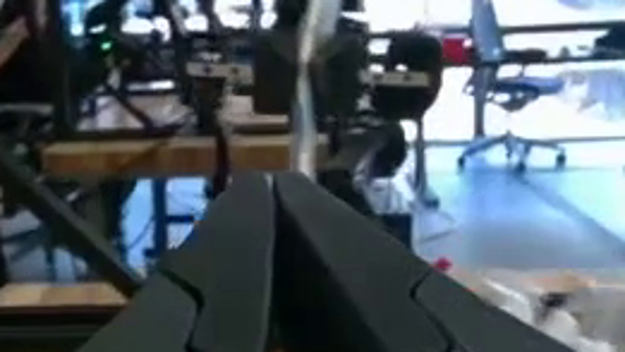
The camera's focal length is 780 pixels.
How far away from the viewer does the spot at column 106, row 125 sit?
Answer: 187 cm, roughly.
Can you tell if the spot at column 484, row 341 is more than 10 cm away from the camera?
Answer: No.
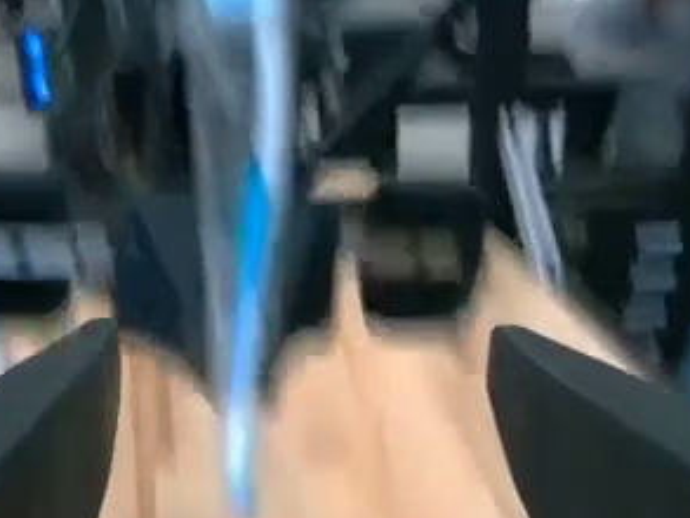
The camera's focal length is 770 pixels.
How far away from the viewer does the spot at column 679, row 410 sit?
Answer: 8 cm, roughly.
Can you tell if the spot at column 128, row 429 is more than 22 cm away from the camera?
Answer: Yes.
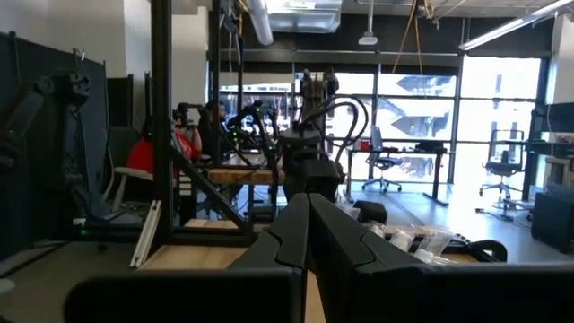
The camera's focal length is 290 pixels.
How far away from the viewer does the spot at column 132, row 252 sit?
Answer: 65 cm, roughly.
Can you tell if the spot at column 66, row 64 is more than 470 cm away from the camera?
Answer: No.
